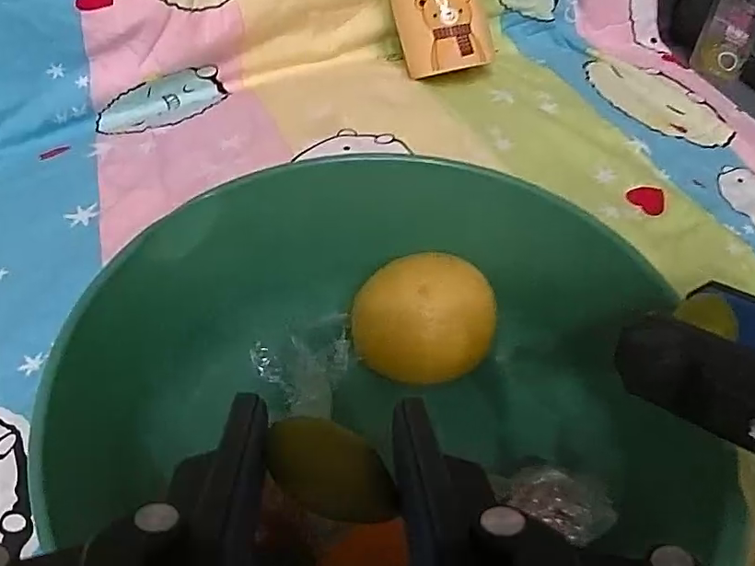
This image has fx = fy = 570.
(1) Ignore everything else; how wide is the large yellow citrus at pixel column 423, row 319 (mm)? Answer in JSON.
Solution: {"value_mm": 55}
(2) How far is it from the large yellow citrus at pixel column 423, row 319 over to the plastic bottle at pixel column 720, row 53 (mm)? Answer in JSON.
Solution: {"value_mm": 551}
